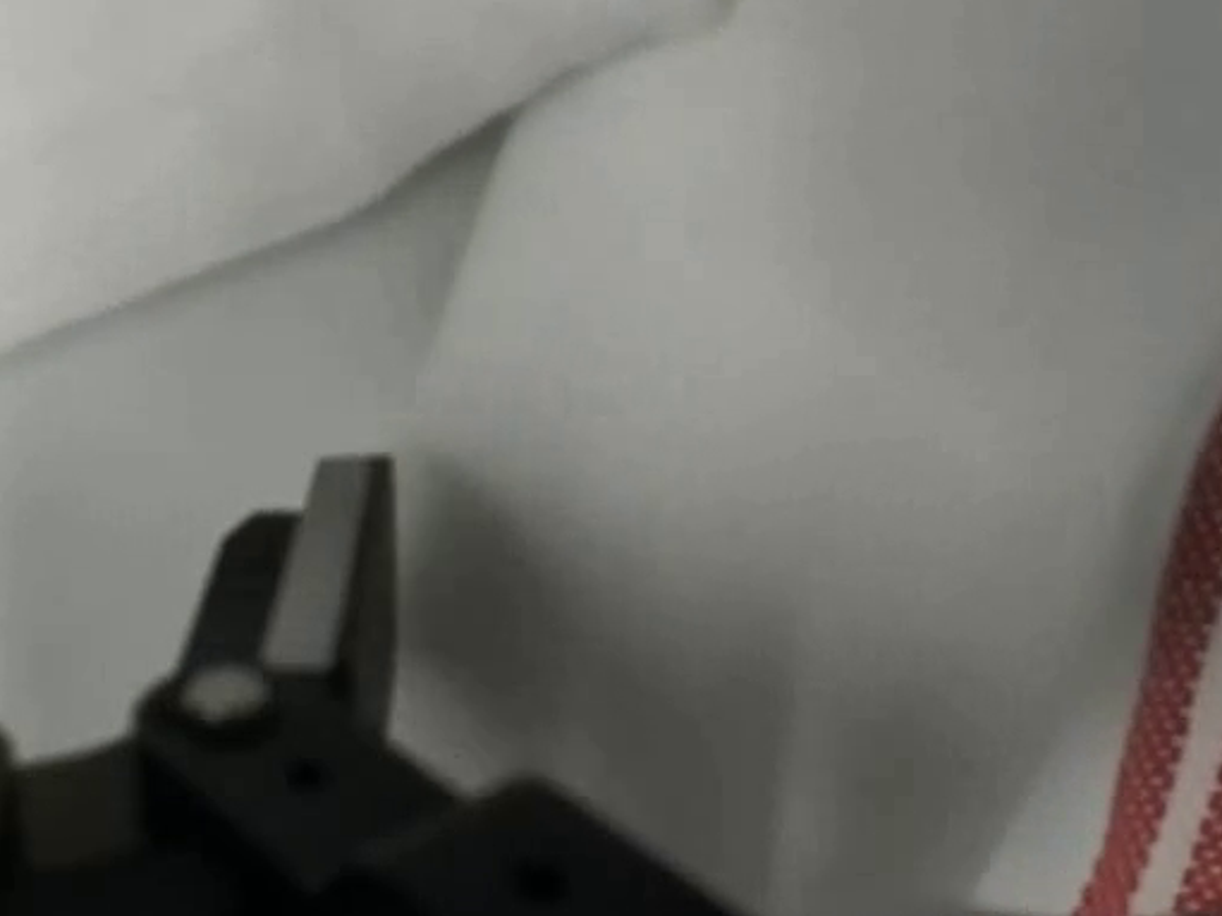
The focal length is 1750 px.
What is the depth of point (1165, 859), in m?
0.16
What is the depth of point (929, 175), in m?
0.14
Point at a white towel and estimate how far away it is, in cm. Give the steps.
Location: (866, 273)
Edges: (486, 199), (1188, 465)
Span in pixels = √((1188 - 486)² + (465 - 199)²) = 751 px
Physical span ≈ 6.4 cm
Depth = focal length · physical span / span in pixels = 1750 · 6.4 / 751 = 14.9 cm
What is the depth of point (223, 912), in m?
0.11
